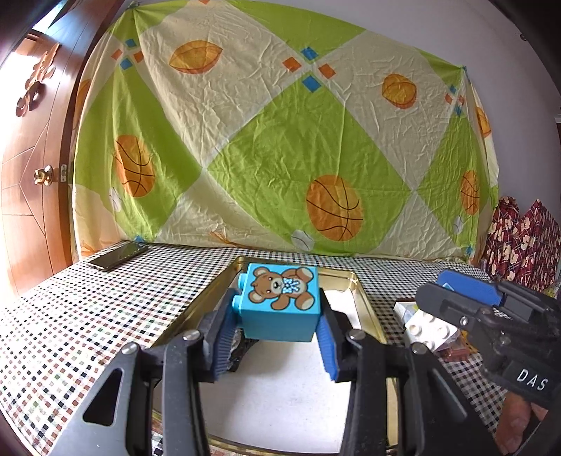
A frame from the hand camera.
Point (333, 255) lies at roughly 21.8 inches from the camera.
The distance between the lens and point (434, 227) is 20.8 inches.
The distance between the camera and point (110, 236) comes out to 19.4 inches.
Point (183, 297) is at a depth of 11.8 inches.
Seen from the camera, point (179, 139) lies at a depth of 17.3 inches.
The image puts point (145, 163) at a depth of 17.2 inches.
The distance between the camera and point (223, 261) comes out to 18.0 inches.
